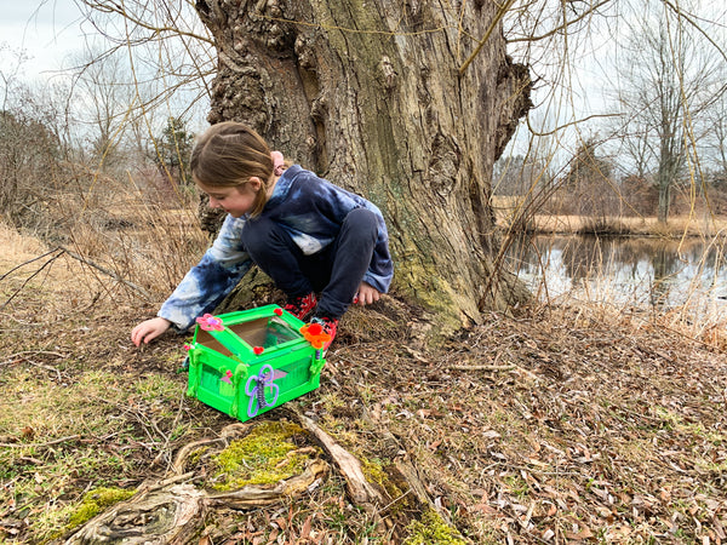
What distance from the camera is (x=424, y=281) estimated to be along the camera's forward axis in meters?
2.69

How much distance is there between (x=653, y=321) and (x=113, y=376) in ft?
13.3

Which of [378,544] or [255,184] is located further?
[255,184]

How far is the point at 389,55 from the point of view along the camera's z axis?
2768 mm

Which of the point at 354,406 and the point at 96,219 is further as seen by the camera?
the point at 96,219

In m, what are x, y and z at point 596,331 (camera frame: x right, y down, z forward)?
(1.61, 0.41, 3.18)

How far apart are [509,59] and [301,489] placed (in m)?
3.83

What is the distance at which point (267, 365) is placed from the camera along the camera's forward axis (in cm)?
169

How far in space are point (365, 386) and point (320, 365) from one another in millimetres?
248

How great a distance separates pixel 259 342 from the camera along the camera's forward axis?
2170mm

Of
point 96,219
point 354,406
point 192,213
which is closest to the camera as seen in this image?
point 354,406

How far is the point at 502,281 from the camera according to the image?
11.6 ft

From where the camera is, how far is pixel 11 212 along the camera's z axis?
9.55 metres

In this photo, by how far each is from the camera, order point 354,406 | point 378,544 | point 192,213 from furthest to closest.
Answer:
point 192,213, point 354,406, point 378,544

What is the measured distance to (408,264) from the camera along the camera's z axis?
2.71 m

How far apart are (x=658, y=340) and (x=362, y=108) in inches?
105

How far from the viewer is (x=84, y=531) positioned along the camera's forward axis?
118 cm

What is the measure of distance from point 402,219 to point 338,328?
79cm

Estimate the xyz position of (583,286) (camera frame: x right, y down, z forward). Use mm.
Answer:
(2247, 142, 4699)

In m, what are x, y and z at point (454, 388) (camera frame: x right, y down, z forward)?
(0.43, 0.54, 2.14)

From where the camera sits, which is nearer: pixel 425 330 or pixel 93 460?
pixel 93 460

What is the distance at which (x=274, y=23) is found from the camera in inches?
108

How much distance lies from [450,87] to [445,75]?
8cm
